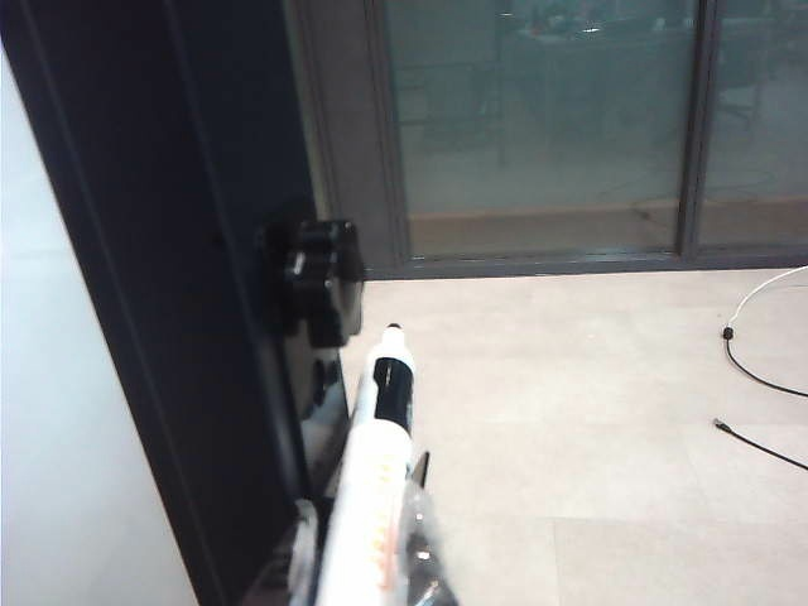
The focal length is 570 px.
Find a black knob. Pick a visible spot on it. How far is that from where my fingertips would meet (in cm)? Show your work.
Where the fingertips would meet: pixel (357, 524), depth ≈ 9.6 cm
Black knob: pixel (323, 272), depth ≈ 9.3 cm
Ahead = object depth - fingertip depth = 9.3 - 9.6 = -0.3 cm
Right of the fingertips ≈ -0.5 cm
Down from the fingertips ≈ -4.2 cm
Straight-line distance = sqrt(ahead^2 + right^2 + down^2) = sqrt((-0.3)^2 + (-0.5)^2 + (-4.2)^2) = 4.2 cm
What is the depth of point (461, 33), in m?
1.869
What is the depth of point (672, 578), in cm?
101.0
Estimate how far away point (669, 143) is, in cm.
195.9
